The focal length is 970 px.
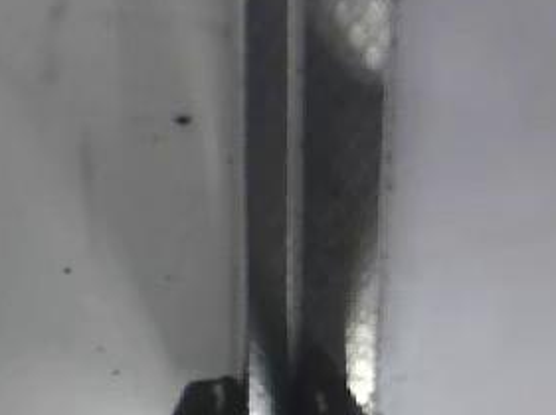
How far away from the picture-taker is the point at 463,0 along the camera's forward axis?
0.105 meters

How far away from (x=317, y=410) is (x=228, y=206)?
26 millimetres

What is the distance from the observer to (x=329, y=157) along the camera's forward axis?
0.362 ft

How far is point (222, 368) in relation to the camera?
5.00 inches

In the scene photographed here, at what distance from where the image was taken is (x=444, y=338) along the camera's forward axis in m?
0.121

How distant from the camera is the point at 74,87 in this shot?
0.110 metres

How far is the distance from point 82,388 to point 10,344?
11 millimetres

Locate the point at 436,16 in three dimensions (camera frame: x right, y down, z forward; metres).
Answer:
(0.017, -0.021, 0.106)

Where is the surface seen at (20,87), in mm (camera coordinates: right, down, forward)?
(-29, -14, 110)

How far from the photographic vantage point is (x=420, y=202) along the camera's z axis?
0.114 metres

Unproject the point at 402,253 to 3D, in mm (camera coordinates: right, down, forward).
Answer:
(15, 5, 116)

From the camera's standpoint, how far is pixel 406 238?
0.378 ft

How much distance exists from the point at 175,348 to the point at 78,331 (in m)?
0.013

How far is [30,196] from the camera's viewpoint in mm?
116

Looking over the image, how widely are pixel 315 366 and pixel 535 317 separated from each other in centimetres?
2.7

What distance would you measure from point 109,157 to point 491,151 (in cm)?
4.4

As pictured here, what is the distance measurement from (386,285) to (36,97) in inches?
1.84

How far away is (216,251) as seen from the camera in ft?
0.390
